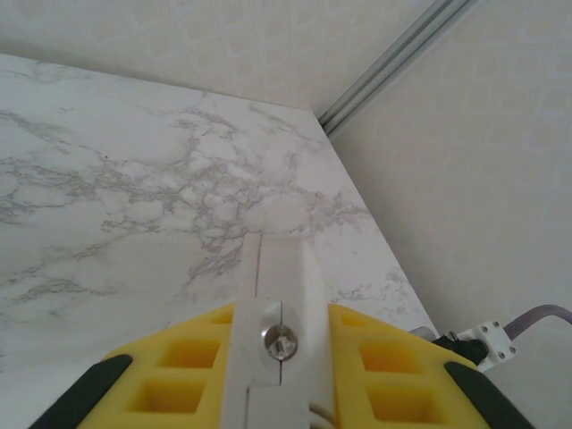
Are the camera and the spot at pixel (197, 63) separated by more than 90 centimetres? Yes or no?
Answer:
no
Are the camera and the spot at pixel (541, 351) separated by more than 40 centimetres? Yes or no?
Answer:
yes
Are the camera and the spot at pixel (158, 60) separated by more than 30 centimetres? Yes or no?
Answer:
yes
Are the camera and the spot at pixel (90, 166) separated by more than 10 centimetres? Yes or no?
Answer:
yes
